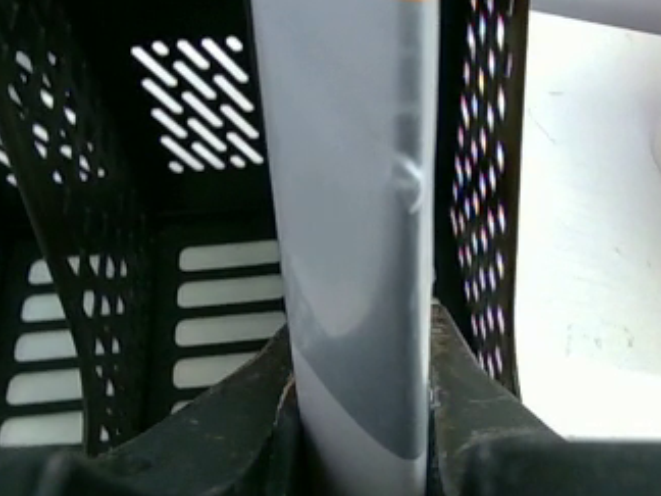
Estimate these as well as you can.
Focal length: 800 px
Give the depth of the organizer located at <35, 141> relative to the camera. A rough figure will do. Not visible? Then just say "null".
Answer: 29 cm
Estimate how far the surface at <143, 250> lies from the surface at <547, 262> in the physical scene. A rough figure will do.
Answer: 22 cm
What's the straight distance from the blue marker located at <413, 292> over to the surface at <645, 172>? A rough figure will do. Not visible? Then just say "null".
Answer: null
